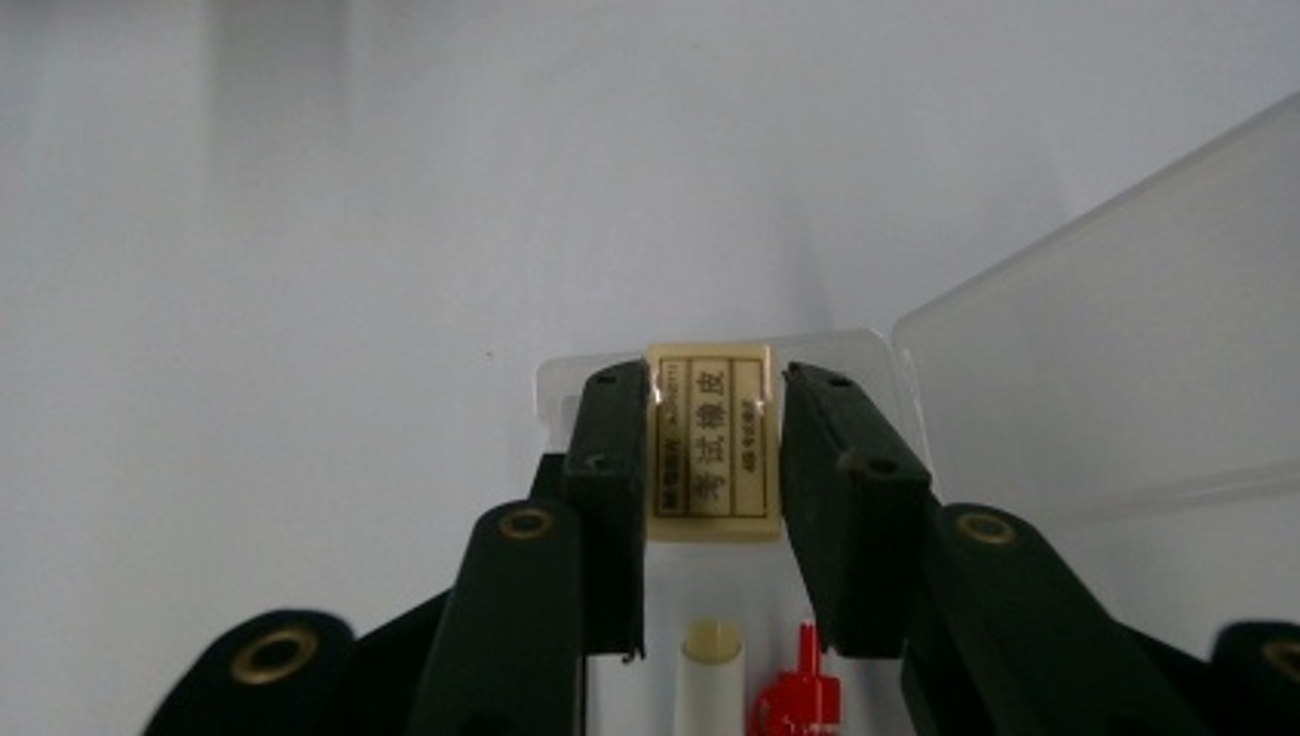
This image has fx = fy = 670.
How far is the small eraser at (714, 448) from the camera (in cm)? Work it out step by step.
Actual span ~ 2.7 cm
Edges: (714, 345), (714, 541)
Span in the image = 541 - 345 = 196 px
Depth = focal length * actual span / span in the image = 670 * 2.7 / 196 = 9.2 cm
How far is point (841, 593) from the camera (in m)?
0.07
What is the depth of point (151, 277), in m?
0.17
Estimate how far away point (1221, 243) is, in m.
0.08
